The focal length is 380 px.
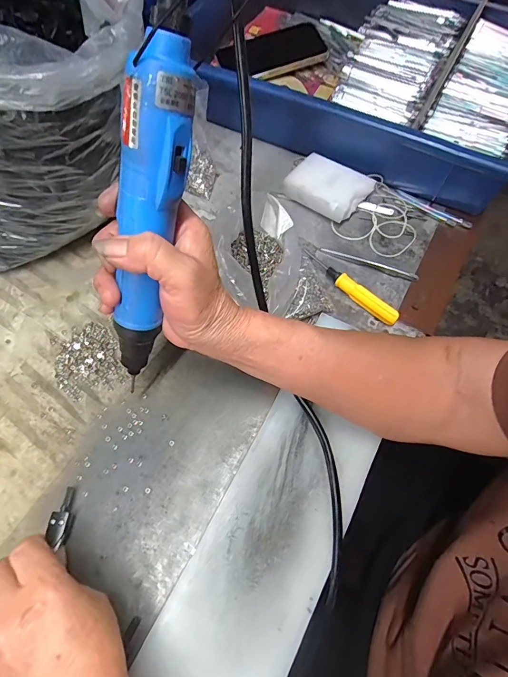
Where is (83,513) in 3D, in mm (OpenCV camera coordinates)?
(-134, 138, 300)

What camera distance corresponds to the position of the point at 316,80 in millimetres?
508

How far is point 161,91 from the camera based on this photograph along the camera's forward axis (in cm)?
18.0

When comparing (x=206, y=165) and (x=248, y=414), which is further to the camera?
(x=206, y=165)

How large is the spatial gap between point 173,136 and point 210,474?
0.246 m

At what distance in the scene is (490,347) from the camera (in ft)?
0.889

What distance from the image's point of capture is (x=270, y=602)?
269 millimetres

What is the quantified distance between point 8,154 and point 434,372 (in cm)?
33.5

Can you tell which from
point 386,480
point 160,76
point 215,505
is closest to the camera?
point 160,76

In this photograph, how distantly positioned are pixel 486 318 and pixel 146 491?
1048mm

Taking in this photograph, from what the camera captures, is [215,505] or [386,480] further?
[386,480]

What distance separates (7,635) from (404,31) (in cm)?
66.6

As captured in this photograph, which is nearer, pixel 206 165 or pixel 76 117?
pixel 76 117

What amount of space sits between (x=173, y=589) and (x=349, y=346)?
0.217 metres

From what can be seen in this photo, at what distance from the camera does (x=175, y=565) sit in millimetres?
285

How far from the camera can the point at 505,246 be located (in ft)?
3.656

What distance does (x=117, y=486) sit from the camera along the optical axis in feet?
1.013

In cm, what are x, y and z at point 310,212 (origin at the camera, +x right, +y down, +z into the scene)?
(6.3, -14.0, 42.3)

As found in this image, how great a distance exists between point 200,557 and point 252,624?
0.055 meters

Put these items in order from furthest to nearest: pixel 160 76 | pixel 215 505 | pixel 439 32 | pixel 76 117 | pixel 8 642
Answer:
pixel 439 32 → pixel 215 505 → pixel 76 117 → pixel 8 642 → pixel 160 76

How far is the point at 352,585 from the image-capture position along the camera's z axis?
0.389 m

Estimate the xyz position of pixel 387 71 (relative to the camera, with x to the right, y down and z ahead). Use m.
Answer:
(0.151, -0.303, 0.432)

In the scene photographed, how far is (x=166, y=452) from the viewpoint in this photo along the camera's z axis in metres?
0.320
